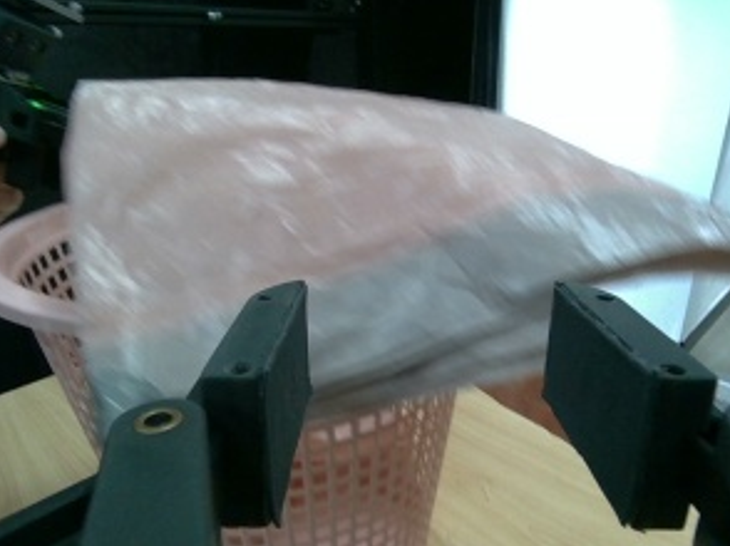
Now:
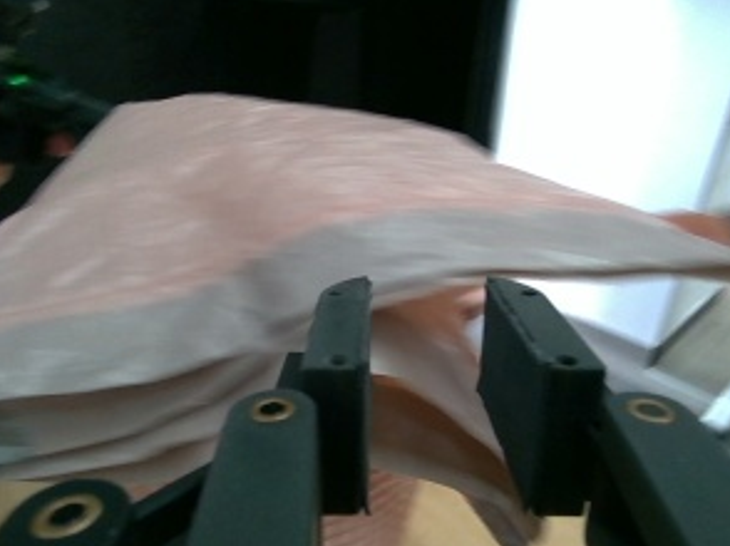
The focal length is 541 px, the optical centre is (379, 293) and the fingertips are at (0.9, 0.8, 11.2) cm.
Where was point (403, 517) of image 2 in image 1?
[428, 516]
